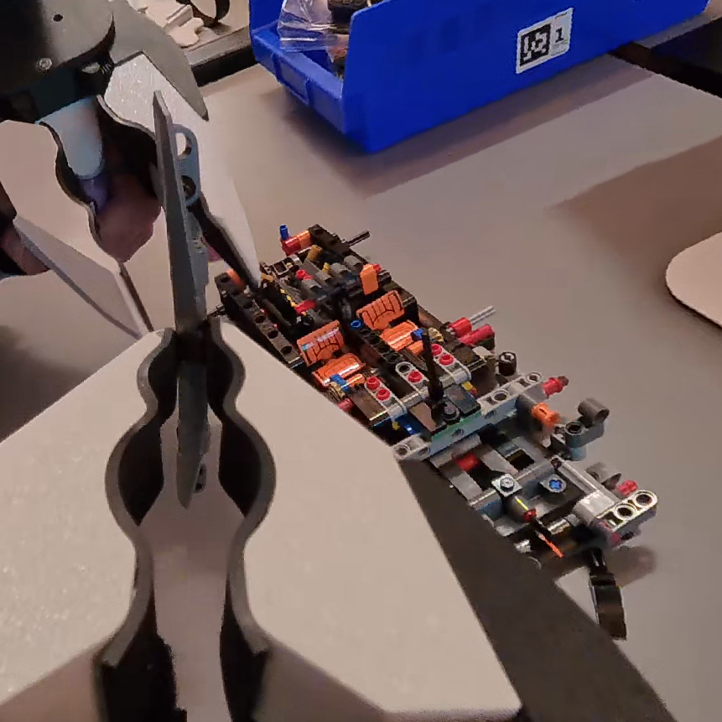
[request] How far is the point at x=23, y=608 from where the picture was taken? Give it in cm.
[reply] 6.4 centimeters
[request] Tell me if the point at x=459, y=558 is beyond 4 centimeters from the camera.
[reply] yes
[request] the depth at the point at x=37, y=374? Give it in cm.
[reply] 40.1 centimeters
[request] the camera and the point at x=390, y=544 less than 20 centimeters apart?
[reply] yes
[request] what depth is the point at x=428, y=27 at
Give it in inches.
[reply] 18.7 inches
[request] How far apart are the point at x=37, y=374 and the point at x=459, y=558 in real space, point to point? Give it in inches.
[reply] 15.2 inches
